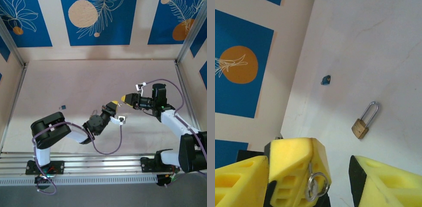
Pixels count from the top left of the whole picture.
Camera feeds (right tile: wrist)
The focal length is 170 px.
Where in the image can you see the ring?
(317,187)

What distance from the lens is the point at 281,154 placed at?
125 mm

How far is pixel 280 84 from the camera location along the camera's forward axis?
79.6cm

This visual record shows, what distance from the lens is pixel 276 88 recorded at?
0.792 m

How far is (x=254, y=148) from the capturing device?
2.644 ft

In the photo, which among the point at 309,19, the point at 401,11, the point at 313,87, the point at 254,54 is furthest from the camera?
the point at 309,19

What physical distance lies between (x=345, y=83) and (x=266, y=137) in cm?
56.8

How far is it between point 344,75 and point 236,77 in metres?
0.517

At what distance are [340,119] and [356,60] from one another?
13.8 cm

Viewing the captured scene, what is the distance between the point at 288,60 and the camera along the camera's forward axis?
79.1cm

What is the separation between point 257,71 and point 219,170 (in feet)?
2.409

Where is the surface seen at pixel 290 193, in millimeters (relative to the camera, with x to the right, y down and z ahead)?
(-21, 70, 129)

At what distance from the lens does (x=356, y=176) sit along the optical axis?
8.3 centimetres

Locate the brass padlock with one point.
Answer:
(364, 123)

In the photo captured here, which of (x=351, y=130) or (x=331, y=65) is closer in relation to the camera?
(x=351, y=130)

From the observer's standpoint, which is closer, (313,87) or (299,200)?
(299,200)

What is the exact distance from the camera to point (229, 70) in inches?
27.56

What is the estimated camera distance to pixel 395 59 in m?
0.290

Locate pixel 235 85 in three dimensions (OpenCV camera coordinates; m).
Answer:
(-0.366, -0.079, 0.719)
